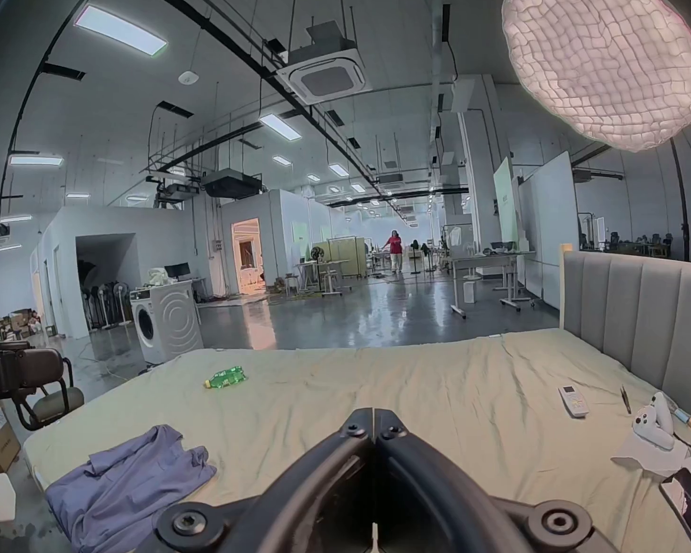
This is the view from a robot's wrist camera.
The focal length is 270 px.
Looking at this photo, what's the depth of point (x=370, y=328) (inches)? Point (x=370, y=328) sits about 127.8 inches away.
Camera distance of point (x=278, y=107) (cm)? Its depth is about 482.6 centimetres.
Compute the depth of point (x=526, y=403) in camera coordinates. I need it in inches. Close to 20.8 inches.
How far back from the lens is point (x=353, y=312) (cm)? Approximately 421.7 centimetres.
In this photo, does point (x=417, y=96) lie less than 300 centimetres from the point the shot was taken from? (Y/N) N
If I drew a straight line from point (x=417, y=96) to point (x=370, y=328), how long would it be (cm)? Close to 604.9 centimetres.
